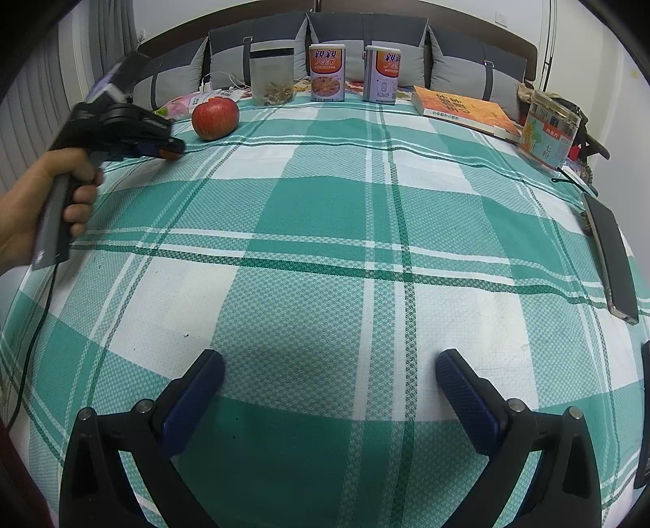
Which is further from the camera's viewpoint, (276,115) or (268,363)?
(276,115)

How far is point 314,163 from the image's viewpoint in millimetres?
219

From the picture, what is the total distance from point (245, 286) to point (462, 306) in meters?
0.124

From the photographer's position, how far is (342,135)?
0.868 ft

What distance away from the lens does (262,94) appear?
1.215 ft

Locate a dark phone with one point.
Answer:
(609, 260)

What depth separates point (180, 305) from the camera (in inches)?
5.03

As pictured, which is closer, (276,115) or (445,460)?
(445,460)

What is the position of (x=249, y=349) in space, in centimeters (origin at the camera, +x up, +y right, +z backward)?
(-3.4, -3.8, -11.4)

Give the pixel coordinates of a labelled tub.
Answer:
(551, 130)

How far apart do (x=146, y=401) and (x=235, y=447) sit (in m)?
0.045

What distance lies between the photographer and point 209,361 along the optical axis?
0.094 metres

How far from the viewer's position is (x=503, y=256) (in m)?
0.149

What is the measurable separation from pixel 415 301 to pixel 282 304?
0.233ft

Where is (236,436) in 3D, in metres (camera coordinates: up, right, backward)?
(-0.069, -0.040, -0.088)

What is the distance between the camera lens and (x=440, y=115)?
328mm

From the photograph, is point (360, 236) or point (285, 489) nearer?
point (285, 489)

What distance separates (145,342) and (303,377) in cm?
9.4

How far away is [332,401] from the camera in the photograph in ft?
0.327
